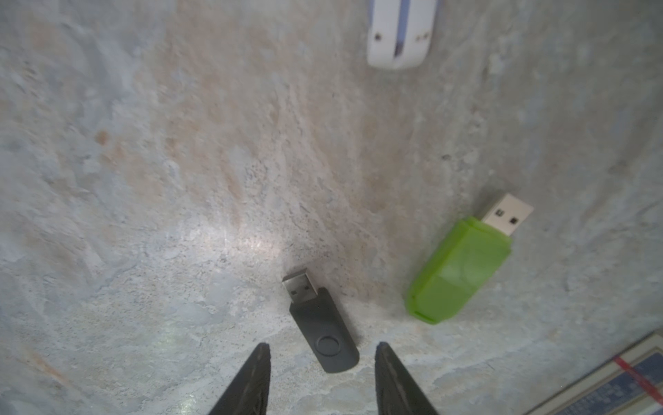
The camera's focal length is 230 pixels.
Which direction, left or right, would a camera pan that heads away from the green drive at x=459, y=273?

Left.

From the camera's view, the space between the green drive at x=459, y=273 and the black usb drive at x=325, y=332 lies on which side of the green drive at x=459, y=273, left or right?

Left.

